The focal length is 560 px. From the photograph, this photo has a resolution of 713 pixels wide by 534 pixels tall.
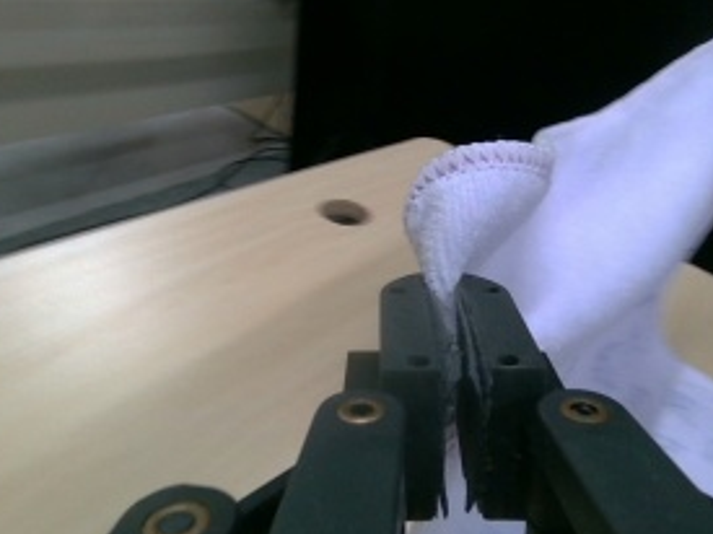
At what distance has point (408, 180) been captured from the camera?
0.628 meters

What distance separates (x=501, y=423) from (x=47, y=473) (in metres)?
0.285

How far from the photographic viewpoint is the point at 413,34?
126.2 centimetres

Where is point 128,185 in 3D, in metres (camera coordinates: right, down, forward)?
(-0.723, -0.259, 1.830)

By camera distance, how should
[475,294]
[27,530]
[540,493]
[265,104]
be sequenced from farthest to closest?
[265,104] > [27,530] > [475,294] > [540,493]

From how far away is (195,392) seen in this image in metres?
0.340

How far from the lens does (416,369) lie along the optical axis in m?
0.077

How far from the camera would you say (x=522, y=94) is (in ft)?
3.798

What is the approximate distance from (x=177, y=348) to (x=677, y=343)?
1.316 ft

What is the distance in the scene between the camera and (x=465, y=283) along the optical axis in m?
0.104

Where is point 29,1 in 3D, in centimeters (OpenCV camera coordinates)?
(-72.1, -58.8, 128.9)

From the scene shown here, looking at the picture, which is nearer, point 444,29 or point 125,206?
point 444,29

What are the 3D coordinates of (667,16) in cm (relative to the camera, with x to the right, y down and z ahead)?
(53.6, -43.0, 94.5)

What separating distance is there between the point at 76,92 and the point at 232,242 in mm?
1230

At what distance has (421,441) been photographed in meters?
0.077

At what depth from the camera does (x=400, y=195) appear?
1.952 ft

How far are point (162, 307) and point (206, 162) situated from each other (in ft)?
5.766

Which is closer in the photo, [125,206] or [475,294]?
[475,294]

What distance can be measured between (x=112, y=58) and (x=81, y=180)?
0.430 m

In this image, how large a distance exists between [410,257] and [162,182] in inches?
62.70

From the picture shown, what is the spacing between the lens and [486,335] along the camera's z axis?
0.084 meters

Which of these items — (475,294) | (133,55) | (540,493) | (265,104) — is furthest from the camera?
(265,104)

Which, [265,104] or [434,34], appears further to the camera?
[265,104]
